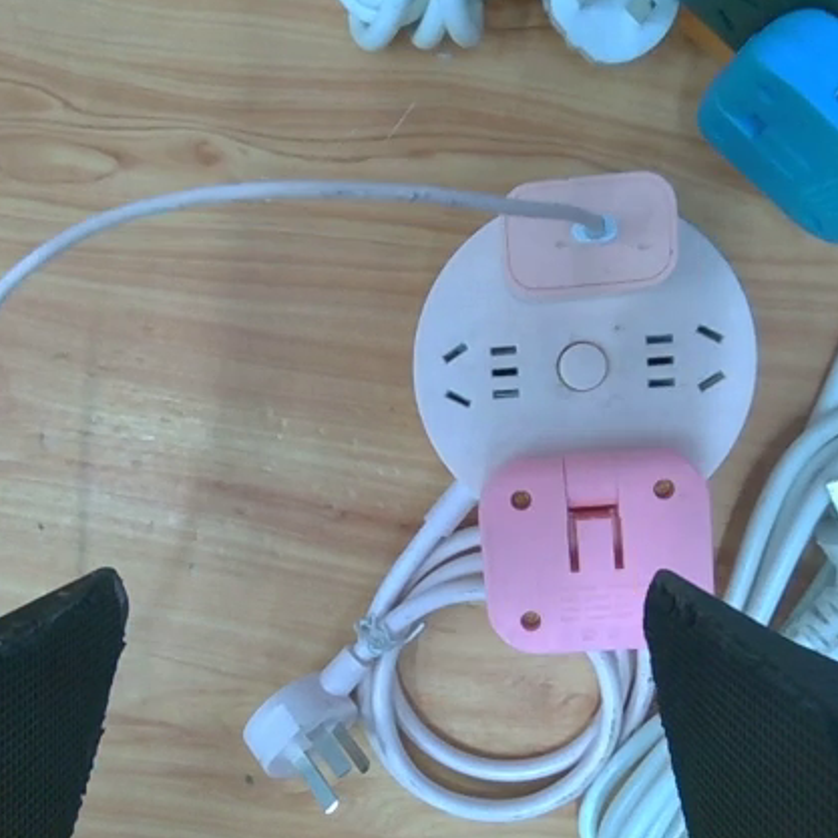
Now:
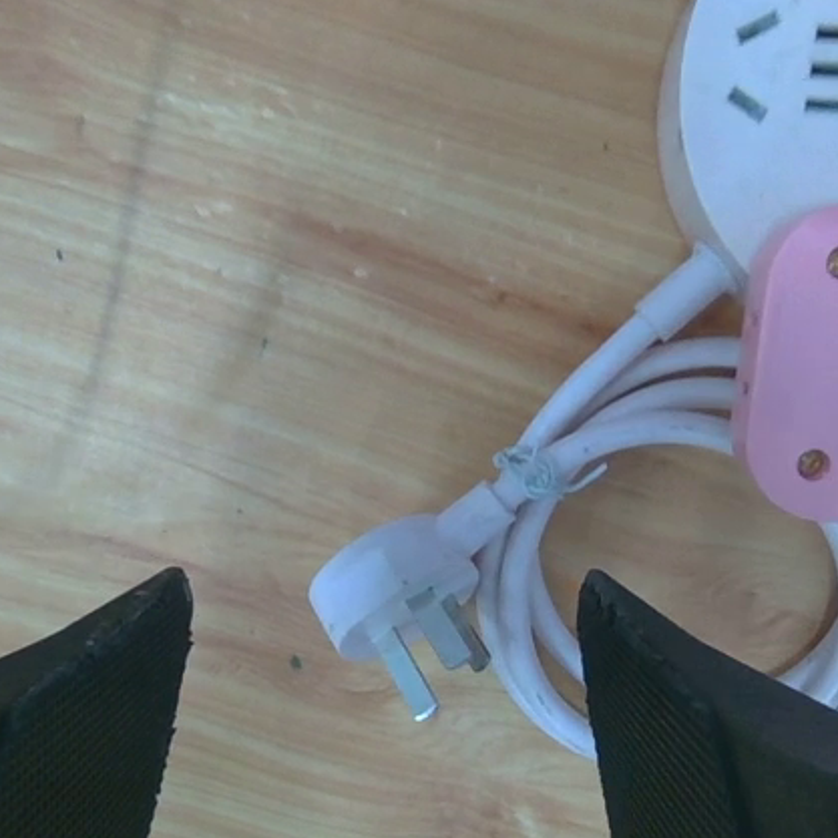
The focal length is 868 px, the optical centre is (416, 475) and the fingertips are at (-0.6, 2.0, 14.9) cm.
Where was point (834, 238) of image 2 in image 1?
[513, 485]
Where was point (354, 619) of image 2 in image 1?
[276, 751]
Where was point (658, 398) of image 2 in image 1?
[450, 573]
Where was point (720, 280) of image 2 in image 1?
[472, 497]
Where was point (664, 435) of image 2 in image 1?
[456, 598]
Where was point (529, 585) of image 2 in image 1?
[391, 707]
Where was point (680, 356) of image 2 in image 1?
[460, 542]
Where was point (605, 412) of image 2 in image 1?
[418, 588]
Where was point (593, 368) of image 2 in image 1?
[406, 559]
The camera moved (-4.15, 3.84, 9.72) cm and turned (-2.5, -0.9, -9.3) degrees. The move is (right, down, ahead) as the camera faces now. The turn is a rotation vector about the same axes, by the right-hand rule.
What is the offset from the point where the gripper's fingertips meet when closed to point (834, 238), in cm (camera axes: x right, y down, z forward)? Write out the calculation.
Same point in image 1: (513, 485)
Lens distortion: small
With the camera's turn undone = (513, 485) rotated by (2.5, 0.9, 9.3) degrees = (527, 464)
Parallax in x = 527 - 834 = -307 px
Pixels from centre = 527 - 416 = 111 px
Depth = (focal length · move right - pixels from centre · move ahead) / parallax = (868 · (-4.15) - 111 · 9.72) / (-307) = (-3602.2 - 1078.92) / (-307) = -4681.12 / (-307) = 15.2 cm
Right of the camera = (x - centre x) · depth / focal length = (834 - 416) · 15.2 / 868 = 7.3 cm
Down from the camera = (y - centre y) · depth / focal length = (238 - 475) · 15.2 / 868 = -4.2 cm
From the fingertips = (right, down, depth) - fingertips = (7.3, -4.2, 15.2) - (-0.6, 2.0, 14.9) = (7.9, -6.2, 0.3) cm
Between the fingers? no
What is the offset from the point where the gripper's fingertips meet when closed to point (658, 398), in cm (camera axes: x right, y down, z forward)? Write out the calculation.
Same point in image 1: (450, 573)
Lens distortion: small
With the camera's turn undone = (450, 573) rotated by (2.5, 0.9, 9.3) degrees = (450, 540)
Parallax in x = 450 - 658 = -208 px
Pixels from centre = 450 - 416 = 34 px
Depth = (focal length · move right - pixels from centre · move ahead) / parallax = (868 · (-4.15) - 34 · 9.72) / (-208) = (-3602.2 - 330.48) / (-208) = -3932.68 / (-208) = 18.9 cm
Right of the camera = (x - centre x) · depth / focal length = (658 - 416) · 18.9 / 868 = 5.3 cm
Down from the camera = (y - centre y) · depth / focal length = (398 - 475) · 18.9 / 868 = -1.7 cm
From the fingertips = (right, down, depth) - fingertips = (5.3, -1.7, 18.9) - (-0.6, 2.0, 14.9) = (5.9, -3.7, 4.0) cm
Between the fingers? no
